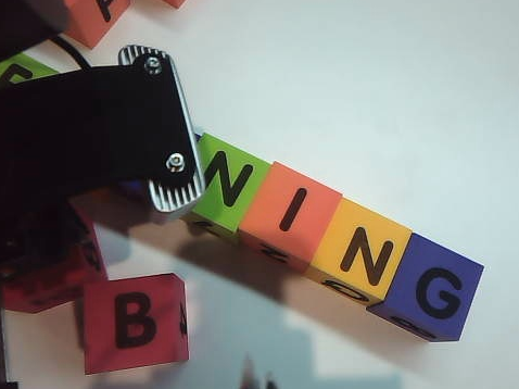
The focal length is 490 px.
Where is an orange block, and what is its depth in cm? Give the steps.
Position in the image: (285, 224)
Endpoints: (255, 200), (323, 234)
Size in the image = sqrt((323 - 255)^2 + (234 - 200)^2) = 76 px
Actual size ≈ 4.8 cm
Depth = focal length * actual size / size in the image = 490 * 4.8 / 76 = 30.9 cm
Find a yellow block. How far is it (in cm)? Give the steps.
Position in the image: (362, 247)
Endpoints: (324, 236), (395, 271)
Size in the image = sqrt((395 - 324)^2 + (271 - 236)^2) = 79 px
Actual size ≈ 4.9 cm
Depth = focal length * actual size / size in the image = 490 * 4.9 / 79 = 30.4 cm
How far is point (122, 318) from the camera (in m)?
0.282
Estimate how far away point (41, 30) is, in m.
0.113
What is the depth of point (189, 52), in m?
0.387
